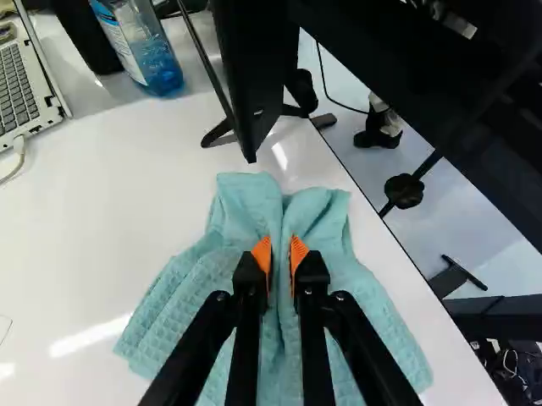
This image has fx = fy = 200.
Of the spot at pixel <84, 81> and the spot at pixel <63, 284>, the more remote from the camera is the spot at pixel <84, 81>.
The distance between the lens and the spot at pixel <504, 134> is 20.1 centimeters.
From the lens, the spot at pixel <465, 224> is about 107.2 centimeters away.
The range from the camera to the spot at pixel <91, 267> is 19.9 centimeters.
The z-distance from the camera to the spot at pixel <61, 140> is 27.0 centimeters.
The distance separating the spot at pixel <465, 224> and the spot at pixel <136, 359> is roughly 144.3 centimeters.
